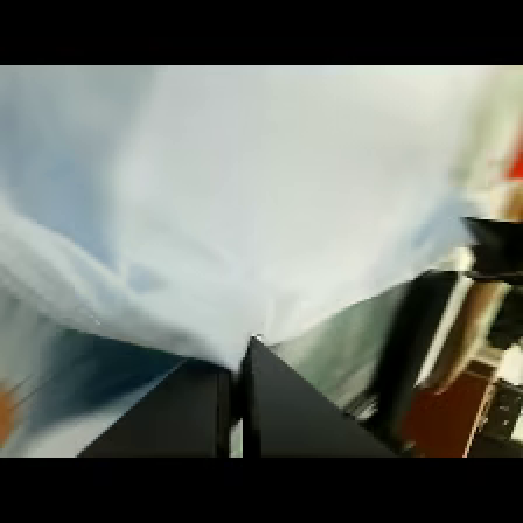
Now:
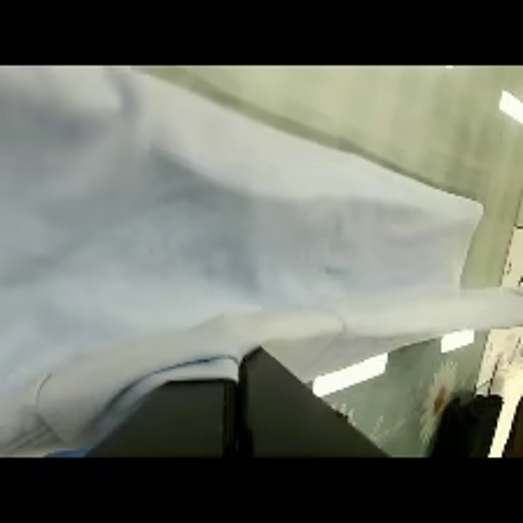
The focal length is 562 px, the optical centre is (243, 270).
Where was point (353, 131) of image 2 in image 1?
out of view
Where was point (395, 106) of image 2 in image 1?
out of view
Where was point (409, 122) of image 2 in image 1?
out of view
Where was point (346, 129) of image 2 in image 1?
out of view
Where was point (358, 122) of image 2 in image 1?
out of view
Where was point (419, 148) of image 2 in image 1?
out of view
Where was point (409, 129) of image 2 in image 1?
out of view
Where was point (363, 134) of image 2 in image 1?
out of view
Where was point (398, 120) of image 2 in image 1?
out of view
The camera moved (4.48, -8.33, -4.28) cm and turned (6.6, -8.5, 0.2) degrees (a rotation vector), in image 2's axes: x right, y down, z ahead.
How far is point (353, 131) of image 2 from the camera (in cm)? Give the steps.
Same point in image 1: out of view, so can't triangulate
Depth: about 41.6 cm
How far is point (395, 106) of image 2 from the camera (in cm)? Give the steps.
Same point in image 1: out of view, so can't triangulate
Depth: about 45.8 cm
